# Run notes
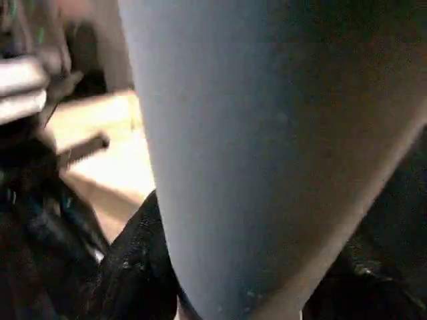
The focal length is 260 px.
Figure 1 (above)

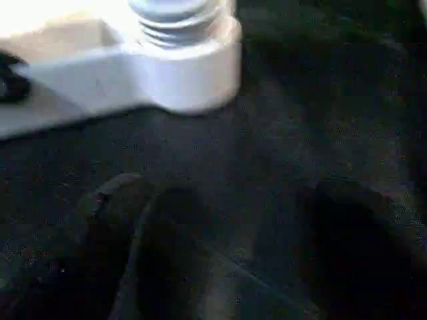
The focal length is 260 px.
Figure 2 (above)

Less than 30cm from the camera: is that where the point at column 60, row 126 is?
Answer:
Yes.
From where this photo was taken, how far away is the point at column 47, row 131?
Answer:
That's 13.8cm.
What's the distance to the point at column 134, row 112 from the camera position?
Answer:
I'd estimate 14.1cm.
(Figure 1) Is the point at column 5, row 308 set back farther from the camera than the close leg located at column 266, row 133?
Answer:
Yes.
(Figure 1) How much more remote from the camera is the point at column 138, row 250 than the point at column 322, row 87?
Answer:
The point at column 138, row 250 sits 3.1cm further back.
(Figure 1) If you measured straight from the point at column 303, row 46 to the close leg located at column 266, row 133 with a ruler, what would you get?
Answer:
Around 1.3cm.
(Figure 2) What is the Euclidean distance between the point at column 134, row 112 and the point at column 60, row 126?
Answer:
Approximately 4.1cm.
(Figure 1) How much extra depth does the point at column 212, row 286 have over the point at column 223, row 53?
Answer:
The point at column 212, row 286 is 3.0cm farther back.
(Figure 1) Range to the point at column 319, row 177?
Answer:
4.4cm from the camera.
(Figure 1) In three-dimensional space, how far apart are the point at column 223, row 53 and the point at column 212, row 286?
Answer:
Close to 5.4cm.
